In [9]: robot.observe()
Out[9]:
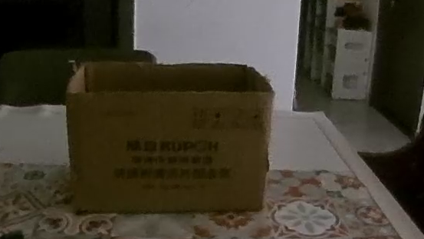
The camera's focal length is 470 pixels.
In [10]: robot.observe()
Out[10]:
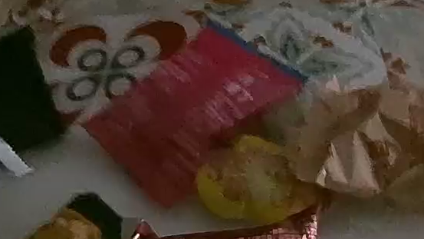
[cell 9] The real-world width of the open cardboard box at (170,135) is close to 0.226 meters.
